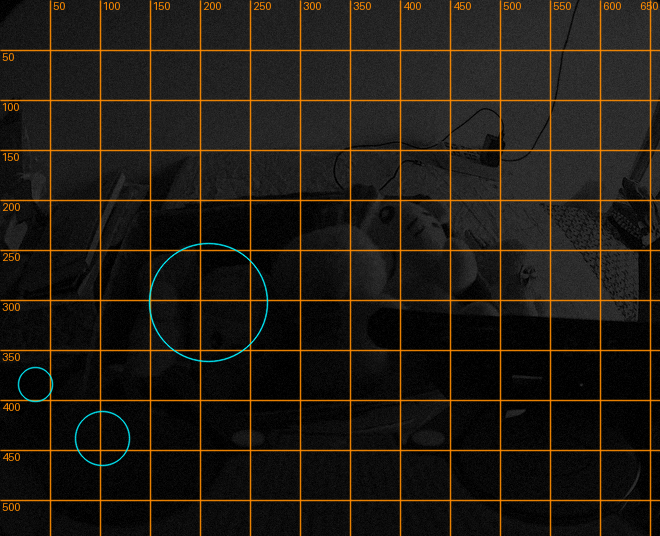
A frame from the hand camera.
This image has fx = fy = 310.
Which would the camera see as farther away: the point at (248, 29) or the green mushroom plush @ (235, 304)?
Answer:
The point at (248, 29) is farther.
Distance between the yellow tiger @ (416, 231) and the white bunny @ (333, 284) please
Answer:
Best guess: 86 millimetres.
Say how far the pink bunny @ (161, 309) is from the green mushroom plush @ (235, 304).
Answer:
Looks like 52 millimetres.
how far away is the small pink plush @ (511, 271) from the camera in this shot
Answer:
Around 340 millimetres.
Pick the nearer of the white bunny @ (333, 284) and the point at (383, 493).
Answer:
The point at (383, 493), it seems.
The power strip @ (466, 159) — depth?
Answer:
Roughly 594 millimetres from the viewpoint.
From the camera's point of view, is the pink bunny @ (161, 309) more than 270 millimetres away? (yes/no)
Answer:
No.
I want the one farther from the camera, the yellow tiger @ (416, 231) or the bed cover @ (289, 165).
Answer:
That would be the bed cover.
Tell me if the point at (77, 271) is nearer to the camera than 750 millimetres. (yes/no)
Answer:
Yes.
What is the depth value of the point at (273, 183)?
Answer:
Roughly 513 millimetres from the viewpoint.
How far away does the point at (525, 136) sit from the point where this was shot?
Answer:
Estimated at 694 millimetres.
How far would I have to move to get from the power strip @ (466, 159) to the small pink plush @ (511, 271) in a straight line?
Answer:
Roughly 360 millimetres.
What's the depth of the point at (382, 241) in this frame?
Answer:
The camera is 238 millimetres from the point at (382, 241).
